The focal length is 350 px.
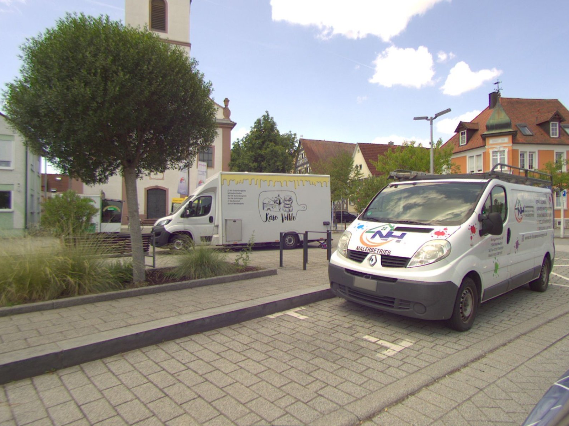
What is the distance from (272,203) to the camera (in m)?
13.0

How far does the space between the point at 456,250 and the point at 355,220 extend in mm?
1623

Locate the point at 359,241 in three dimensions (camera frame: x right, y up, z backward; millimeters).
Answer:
(1047, -390, -4937)

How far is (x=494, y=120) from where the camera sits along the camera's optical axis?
32.1m

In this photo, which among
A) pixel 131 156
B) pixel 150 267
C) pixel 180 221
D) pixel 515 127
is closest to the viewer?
pixel 131 156

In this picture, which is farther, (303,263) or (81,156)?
(303,263)

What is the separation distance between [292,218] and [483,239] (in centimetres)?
906

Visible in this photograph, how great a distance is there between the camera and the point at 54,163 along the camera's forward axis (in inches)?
226

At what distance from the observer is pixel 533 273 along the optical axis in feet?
19.4

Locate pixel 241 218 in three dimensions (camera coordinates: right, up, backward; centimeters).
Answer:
(-150, -19, -1237)

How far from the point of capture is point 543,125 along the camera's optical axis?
3408cm

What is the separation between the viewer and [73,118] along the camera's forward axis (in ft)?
17.1

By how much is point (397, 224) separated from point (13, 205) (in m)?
22.9

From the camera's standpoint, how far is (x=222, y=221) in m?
12.2

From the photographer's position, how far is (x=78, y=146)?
533 cm

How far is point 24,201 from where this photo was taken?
20369 mm

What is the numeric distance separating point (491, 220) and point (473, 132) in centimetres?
3658

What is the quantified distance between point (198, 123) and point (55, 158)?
2.35 meters

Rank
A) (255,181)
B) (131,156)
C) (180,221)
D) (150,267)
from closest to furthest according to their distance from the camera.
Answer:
(131,156) → (150,267) → (180,221) → (255,181)

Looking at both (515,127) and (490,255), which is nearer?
(490,255)

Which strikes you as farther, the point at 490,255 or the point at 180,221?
the point at 180,221

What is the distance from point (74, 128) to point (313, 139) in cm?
6393

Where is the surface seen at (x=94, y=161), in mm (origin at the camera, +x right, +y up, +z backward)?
(-3320, 861, -6135)
